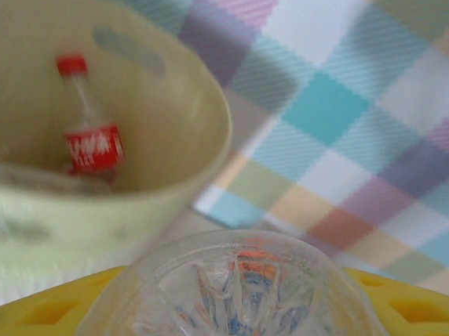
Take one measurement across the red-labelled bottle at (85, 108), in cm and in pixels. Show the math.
True size ~ 14.6 cm
Edge pixels: (74, 54), (101, 178)
Size in pixels = sqrt((101 - 74)**2 + (178 - 54)**2) = 127 px
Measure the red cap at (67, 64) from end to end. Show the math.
True size ~ 3.2 cm
Edge pixels: (56, 66), (85, 62)
Size in pixels = sqrt((85 - 56)**2 + (66 - 62)**2) = 29 px
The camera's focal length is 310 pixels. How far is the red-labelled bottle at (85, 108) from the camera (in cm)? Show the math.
Distance = focal length * true size / size in pixels = 310 * 14.6 / 127 = 35.6 cm
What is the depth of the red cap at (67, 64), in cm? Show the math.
Distance = focal length * true size / size in pixels = 310 * 3.2 / 29 = 34.2 cm
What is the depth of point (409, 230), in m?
0.531
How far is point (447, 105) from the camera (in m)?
0.386
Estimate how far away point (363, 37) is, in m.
0.354
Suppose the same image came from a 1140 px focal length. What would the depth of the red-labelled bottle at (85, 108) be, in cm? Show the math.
Distance = focal length * true size / size in pixels = 1140 * 14.6 / 127 = 131.1 cm
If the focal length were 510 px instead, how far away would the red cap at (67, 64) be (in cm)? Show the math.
Distance = focal length * true size / size in pixels = 510 * 3.2 / 29 = 56.3 cm
